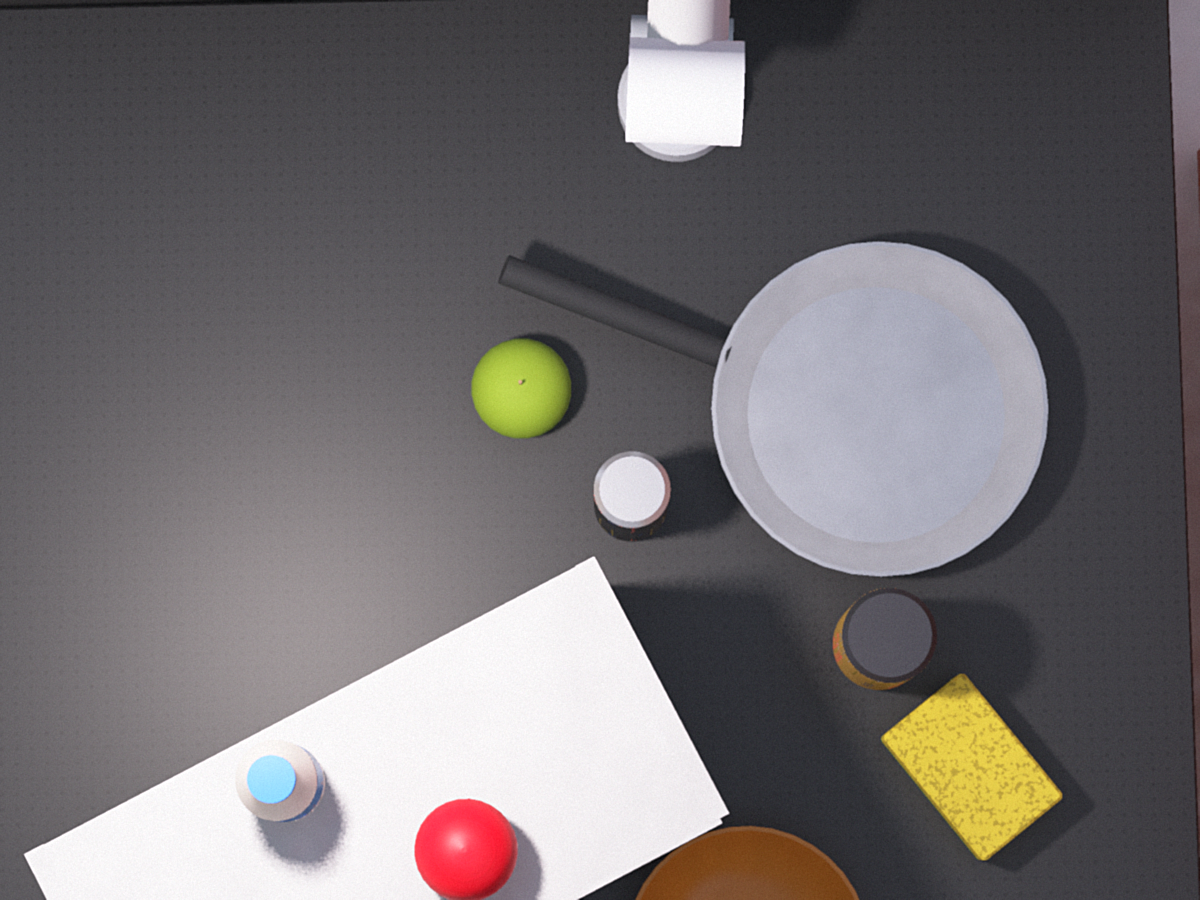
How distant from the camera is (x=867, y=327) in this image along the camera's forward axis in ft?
9.950

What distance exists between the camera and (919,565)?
2976 mm

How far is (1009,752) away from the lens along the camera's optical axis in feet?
9.737

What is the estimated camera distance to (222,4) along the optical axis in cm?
306.1

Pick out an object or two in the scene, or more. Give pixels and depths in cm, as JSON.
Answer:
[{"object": "ball", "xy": [465, 849], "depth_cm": 265.2}, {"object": "can", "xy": [631, 496], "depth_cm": 289.0}]

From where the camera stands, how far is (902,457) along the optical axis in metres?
3.023

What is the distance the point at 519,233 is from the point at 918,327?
29.7 centimetres

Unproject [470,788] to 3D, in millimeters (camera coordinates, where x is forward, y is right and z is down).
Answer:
(2723, -84, 220)

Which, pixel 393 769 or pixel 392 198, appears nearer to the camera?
pixel 393 769

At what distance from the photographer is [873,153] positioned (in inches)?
120.05

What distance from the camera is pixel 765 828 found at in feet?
9.697

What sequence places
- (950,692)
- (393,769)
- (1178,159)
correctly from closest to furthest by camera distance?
(393,769), (950,692), (1178,159)

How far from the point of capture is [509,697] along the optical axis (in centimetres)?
272.9

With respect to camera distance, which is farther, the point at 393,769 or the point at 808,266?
the point at 808,266

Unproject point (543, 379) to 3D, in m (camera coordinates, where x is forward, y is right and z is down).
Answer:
(2.969, -0.040, -0.050)

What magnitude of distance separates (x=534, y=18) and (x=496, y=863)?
70.3cm

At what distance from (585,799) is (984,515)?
1.423 ft

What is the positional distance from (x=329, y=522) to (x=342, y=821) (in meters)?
0.357
